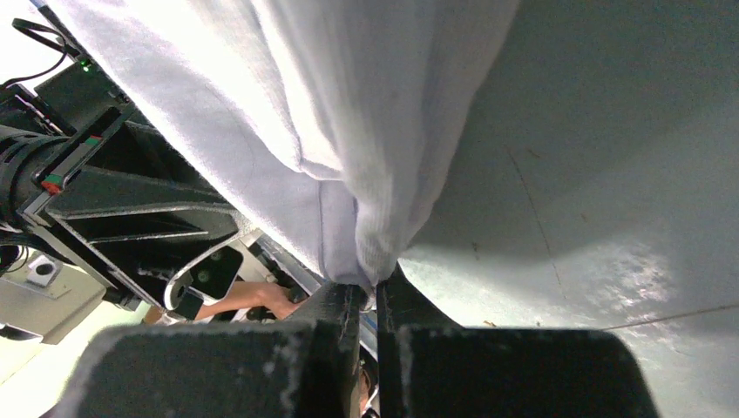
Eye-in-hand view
From this vantage point, how far off is the spot at pixel (x=529, y=249)? Round it. approximately 8 centimetres
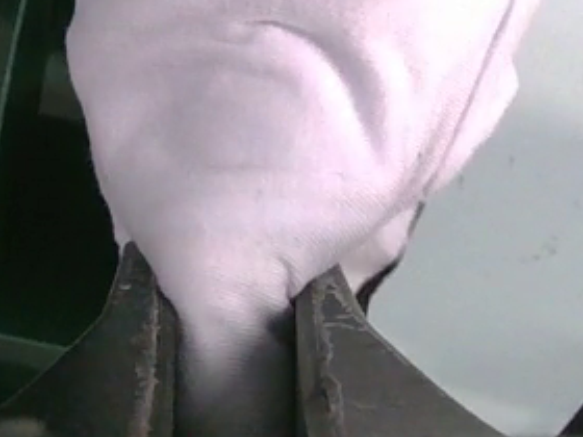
From this vantage point, how far off is the spot at pixel (x=540, y=229)? Round it. approximately 27 centimetres
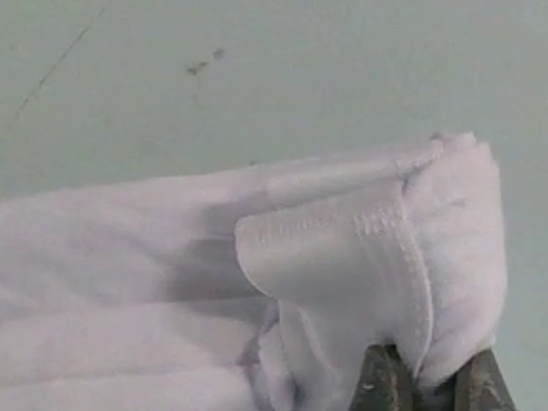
From this vantage point, how far off is the spot at pixel (x=88, y=94)? Round it. approximately 17 centimetres
